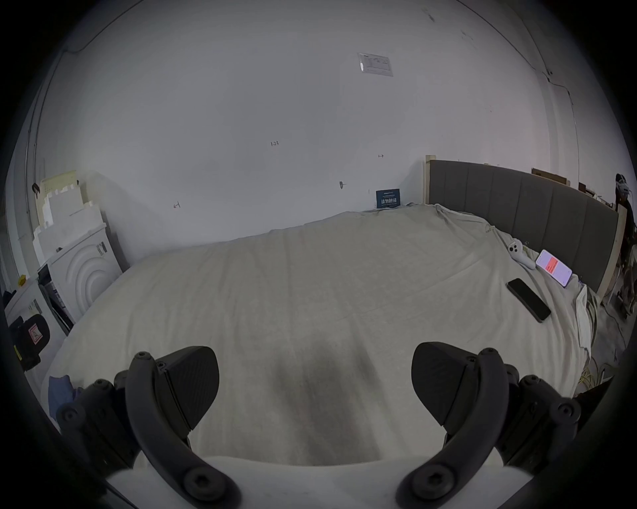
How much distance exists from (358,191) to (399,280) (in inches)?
29.81

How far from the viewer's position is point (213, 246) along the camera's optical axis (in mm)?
902

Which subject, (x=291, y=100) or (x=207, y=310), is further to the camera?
(x=291, y=100)

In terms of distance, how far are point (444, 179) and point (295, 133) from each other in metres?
0.875

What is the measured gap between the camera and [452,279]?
1.378ft

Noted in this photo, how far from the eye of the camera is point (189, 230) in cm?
95.4

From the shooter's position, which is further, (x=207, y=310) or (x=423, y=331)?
(x=207, y=310)

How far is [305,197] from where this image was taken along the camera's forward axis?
1027 millimetres

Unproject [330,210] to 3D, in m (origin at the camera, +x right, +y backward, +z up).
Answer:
(0.071, -1.089, 0.264)

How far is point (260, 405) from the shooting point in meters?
0.224

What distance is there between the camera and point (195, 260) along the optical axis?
75.1cm

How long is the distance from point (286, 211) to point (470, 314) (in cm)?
96.4

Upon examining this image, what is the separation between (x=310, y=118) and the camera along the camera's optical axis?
841mm

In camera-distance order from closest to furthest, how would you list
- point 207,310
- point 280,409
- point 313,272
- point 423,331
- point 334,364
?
point 280,409
point 334,364
point 423,331
point 207,310
point 313,272

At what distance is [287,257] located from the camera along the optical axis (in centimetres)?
66.3

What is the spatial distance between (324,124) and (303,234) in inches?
24.65

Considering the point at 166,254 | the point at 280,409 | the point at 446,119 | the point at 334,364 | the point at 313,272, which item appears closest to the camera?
the point at 280,409

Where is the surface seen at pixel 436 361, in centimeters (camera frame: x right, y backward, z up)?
(5.4, -6.7, -4.9)

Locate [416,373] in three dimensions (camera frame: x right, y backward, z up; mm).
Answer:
(52, -79, -63)

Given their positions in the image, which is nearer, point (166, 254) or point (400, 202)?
point (166, 254)

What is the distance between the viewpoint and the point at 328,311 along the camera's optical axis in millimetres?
401

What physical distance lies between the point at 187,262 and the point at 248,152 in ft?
2.077

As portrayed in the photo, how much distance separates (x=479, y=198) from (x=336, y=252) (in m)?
0.751
